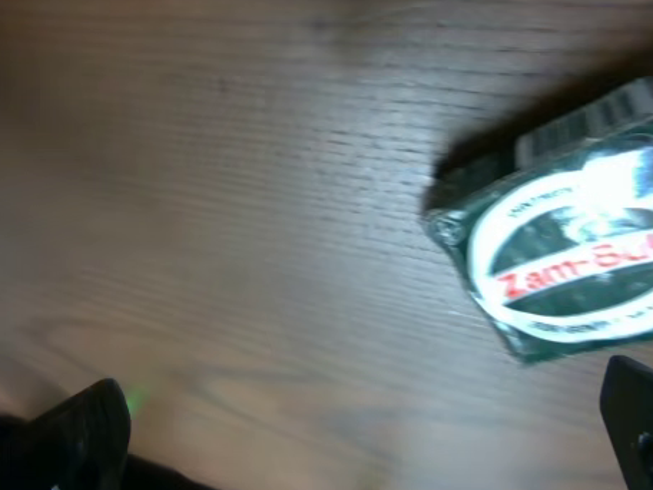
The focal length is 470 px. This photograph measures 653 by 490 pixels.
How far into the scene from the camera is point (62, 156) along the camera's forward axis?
0.20 m

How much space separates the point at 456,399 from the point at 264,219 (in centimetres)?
11.6

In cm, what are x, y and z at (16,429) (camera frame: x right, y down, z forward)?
(-29.4, 17.5, 45.7)

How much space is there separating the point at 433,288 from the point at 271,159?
74 millimetres

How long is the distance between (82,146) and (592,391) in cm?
22.1

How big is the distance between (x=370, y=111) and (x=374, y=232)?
44 millimetres

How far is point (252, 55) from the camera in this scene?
13.8 cm

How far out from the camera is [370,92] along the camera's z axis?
132 millimetres

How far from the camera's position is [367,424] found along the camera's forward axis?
24.3cm

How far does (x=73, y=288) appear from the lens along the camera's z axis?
260mm

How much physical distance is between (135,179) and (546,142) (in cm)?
15.2

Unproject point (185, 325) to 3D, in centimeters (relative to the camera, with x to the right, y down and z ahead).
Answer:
(-7.2, 4.2, 24.3)

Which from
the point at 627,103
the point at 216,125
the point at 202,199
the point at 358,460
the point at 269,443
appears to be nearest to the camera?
the point at 627,103

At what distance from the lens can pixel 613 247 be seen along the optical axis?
10.5cm

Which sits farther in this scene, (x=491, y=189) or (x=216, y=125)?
(x=216, y=125)

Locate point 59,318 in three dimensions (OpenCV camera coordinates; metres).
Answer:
(-0.160, 0.044, 0.288)

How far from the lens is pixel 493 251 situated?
0.385ft

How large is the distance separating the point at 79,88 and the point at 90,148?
0.03 m

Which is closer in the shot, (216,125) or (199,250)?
(216,125)

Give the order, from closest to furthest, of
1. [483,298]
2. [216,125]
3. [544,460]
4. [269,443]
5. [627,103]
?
[627,103] → [483,298] → [216,125] → [544,460] → [269,443]

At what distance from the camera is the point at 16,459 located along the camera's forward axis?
0.223 feet

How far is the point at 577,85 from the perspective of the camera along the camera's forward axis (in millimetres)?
112

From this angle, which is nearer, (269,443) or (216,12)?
(216,12)
